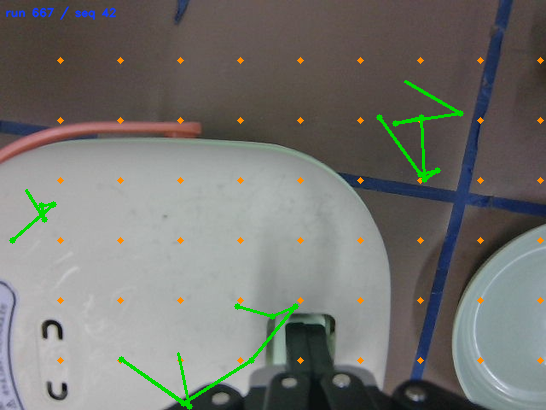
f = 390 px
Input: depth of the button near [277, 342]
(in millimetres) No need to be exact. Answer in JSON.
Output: {"result_mm": 148}
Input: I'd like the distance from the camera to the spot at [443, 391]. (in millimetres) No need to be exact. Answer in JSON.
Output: {"result_mm": 108}
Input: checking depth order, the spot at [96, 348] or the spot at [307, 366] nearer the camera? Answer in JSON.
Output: {"result": "spot at [307, 366]"}
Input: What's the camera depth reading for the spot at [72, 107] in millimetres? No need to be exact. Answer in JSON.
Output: {"result_mm": 315}
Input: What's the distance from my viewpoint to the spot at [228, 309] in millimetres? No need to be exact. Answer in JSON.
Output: {"result_mm": 145}
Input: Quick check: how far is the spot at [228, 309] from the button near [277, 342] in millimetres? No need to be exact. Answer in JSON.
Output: {"result_mm": 23}
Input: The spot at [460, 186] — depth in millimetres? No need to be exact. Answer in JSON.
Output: {"result_mm": 327}
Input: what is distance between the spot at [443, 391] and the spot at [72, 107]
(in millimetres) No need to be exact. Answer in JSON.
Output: {"result_mm": 322}
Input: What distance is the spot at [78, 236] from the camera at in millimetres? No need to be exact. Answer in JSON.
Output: {"result_mm": 143}
